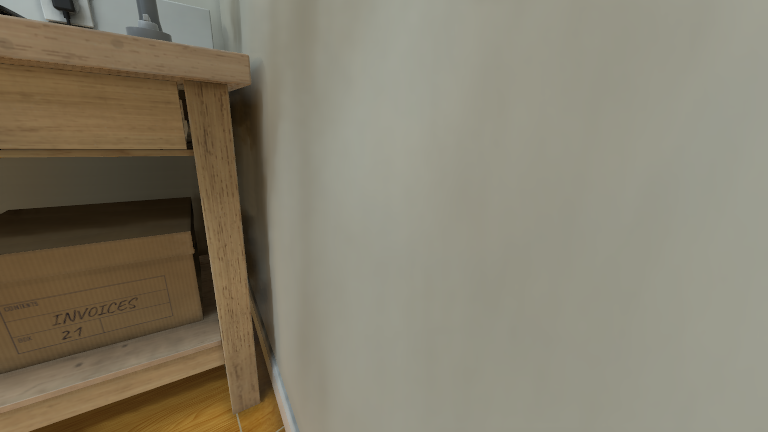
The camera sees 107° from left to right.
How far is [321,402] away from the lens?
456mm

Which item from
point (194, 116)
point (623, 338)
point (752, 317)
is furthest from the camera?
point (194, 116)

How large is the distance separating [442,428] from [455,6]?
25.6 cm

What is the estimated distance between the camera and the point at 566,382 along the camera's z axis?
11.9 cm

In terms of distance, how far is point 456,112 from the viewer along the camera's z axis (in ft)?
0.494

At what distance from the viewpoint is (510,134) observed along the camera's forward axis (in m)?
0.126

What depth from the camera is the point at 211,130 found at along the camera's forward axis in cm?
54.7

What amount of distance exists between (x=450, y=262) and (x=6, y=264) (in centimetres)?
83.0

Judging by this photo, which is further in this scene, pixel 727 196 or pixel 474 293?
pixel 474 293

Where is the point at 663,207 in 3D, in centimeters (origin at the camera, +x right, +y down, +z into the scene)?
(8.5, -0.3, 8.7)

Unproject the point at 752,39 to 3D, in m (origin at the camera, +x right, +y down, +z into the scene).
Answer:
(0.090, -0.043, 0.070)

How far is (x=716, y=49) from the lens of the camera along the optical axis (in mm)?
75

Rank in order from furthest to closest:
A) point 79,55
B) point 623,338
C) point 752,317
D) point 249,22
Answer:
point 249,22, point 79,55, point 623,338, point 752,317

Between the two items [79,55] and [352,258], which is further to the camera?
[79,55]

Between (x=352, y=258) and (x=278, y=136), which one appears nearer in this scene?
(x=352, y=258)

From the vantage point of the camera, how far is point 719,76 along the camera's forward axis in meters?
0.075

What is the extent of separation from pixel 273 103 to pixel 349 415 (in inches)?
18.87

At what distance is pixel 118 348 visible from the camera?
65.7 centimetres

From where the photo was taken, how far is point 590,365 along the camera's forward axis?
11.0 centimetres

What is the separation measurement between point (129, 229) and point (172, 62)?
0.429m

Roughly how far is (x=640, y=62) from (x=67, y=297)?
925mm

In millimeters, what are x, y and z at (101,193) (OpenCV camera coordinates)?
(-915, -73, 920)

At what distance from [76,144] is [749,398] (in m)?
0.734
